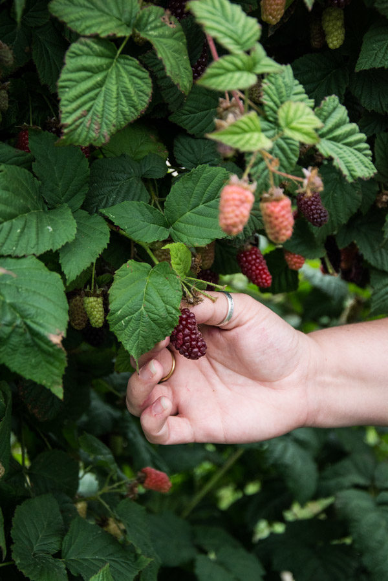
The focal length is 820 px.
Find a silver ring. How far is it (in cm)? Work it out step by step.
Location: (229, 308)
Opposite edges: (225, 324), (229, 292)
Size in pixels = √((229 − 225)² + (324 − 292)²) = 32 px
True size ≈ 1.9 cm
Depth = focal length × true size ÷ size in pixels = 820 × 1.9 ÷ 32 = 48.7 cm
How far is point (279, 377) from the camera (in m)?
0.551
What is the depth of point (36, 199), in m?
0.430
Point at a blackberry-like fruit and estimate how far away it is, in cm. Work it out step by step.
Location: (188, 336)
Opposite edges: (182, 309), (193, 358)
Size in pixels = √((193 − 182)² + (358 − 309)²) = 50 px
True size ≈ 2.7 cm
Depth = focal length × true size ÷ size in pixels = 820 × 2.7 ÷ 50 = 44.3 cm
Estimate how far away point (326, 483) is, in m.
0.755
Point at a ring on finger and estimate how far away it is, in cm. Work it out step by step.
Location: (171, 370)
Opposite edges: (161, 383), (174, 355)
Size in pixels = √((174 − 161)² + (383 − 355)²) = 31 px
True size ≈ 2.0 cm
Depth = focal length × true size ÷ size in pixels = 820 × 2.0 ÷ 31 = 52.9 cm
